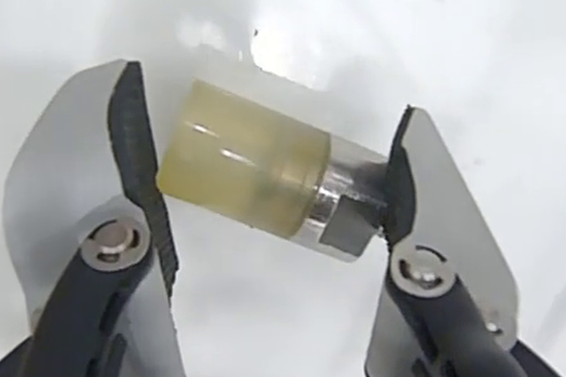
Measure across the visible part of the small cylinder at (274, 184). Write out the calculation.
Physical size: about 2.5 cm
Endpoints: (257, 229), (300, 121)
Apparent size = sqrt((300 - 257)^2 + (229 - 121)^2) = 116 px
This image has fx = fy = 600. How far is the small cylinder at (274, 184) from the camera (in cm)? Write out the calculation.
Depth = focal length * physical size / apparent size = 600 * 2.5 / 116 = 12.9 cm
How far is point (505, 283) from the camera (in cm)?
9.3
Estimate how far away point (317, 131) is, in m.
0.13
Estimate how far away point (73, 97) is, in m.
0.12
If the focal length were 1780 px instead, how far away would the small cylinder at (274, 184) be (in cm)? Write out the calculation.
Depth = focal length * physical size / apparent size = 1780 * 2.5 / 116 = 38.4 cm
